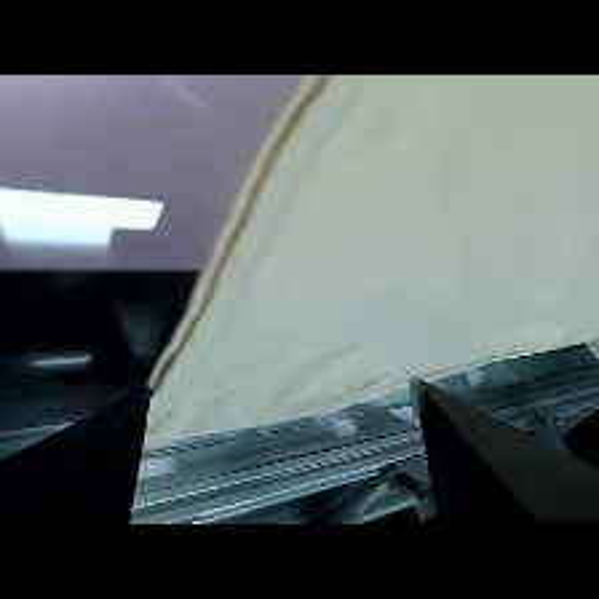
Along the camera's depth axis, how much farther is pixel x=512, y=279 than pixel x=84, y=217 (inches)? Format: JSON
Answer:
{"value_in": 7.2}
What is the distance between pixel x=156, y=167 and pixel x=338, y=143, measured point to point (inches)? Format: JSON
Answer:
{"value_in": 2.4}
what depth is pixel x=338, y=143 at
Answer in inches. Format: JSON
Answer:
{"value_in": 8.2}
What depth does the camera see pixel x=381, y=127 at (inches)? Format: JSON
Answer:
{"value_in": 8.3}
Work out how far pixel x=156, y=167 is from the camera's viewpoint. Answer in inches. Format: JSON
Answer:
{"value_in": 7.1}
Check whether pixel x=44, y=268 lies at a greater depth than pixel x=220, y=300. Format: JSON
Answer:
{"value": false}
